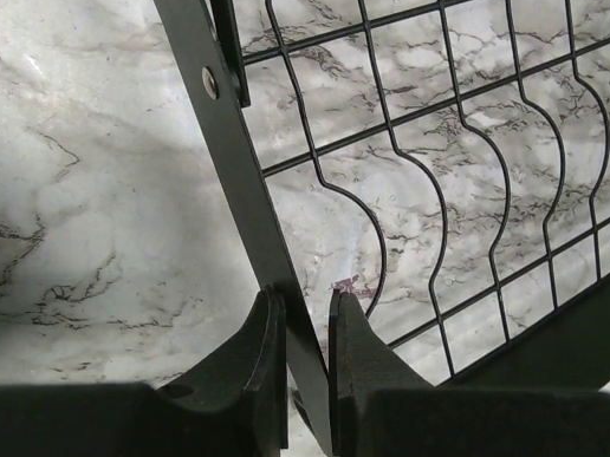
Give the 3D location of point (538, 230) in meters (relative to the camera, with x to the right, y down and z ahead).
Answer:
(0.133, 0.001, 0.255)

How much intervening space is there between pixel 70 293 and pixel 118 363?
3.3cm

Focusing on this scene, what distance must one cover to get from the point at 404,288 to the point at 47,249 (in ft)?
0.500

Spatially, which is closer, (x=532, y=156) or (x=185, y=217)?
(x=185, y=217)

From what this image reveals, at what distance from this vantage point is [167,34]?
0.164 meters

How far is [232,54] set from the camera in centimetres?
13.1

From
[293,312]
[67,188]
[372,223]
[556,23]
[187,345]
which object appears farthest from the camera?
[556,23]

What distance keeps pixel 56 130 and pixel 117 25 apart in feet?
0.135

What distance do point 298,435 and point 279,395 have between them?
0.429 feet

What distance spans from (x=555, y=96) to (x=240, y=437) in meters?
0.253

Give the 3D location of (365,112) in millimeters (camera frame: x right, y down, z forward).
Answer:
(27, -51, 203)

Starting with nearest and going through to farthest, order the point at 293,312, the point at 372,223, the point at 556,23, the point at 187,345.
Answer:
the point at 293,312 → the point at 187,345 → the point at 372,223 → the point at 556,23

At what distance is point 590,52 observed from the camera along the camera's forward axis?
25.0cm

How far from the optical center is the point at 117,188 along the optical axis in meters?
0.171

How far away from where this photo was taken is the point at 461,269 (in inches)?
9.36

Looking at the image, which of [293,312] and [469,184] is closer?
[293,312]

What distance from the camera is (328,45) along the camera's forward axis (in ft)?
0.631

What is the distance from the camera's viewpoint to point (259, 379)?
79mm

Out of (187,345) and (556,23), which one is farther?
(556,23)

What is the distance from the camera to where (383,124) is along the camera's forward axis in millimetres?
208

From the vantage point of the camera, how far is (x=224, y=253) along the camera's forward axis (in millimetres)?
189

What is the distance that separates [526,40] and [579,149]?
0.073 metres

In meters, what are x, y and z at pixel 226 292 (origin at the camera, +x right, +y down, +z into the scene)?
(-0.032, 0.026, 0.192)
